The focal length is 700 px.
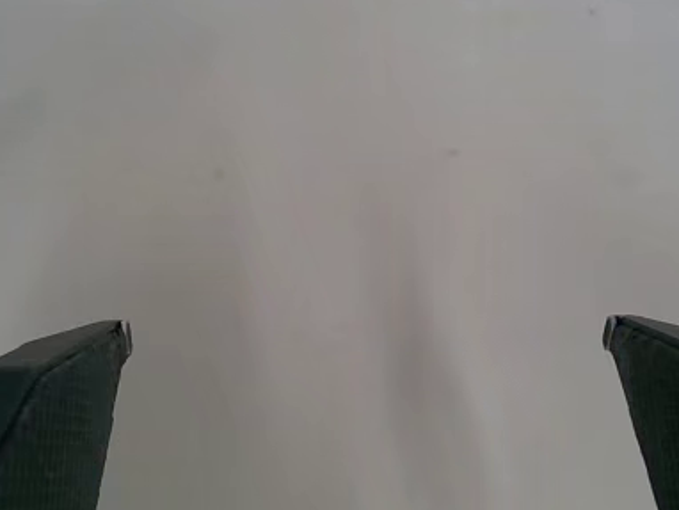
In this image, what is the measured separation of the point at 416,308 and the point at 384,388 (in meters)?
0.027

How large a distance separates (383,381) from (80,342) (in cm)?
9.6

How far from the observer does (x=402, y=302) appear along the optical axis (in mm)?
188

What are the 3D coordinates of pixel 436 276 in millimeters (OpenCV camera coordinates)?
(27, 6, 195)

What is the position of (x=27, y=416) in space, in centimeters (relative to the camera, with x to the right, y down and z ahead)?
(-3.0, 1.6, 6.7)

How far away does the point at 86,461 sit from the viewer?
82 mm

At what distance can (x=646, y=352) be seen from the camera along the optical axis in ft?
0.297

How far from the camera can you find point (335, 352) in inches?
6.88

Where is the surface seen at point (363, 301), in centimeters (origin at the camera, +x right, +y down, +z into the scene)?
(0.6, 1.2, 18.8)

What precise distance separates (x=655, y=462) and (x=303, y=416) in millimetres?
88

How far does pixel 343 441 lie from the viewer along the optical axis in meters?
0.157

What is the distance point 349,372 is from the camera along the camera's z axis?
17.1 cm

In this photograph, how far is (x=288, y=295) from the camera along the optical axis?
0.188 m

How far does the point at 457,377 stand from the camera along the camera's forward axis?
17.0 cm

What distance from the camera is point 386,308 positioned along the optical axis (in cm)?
18.6
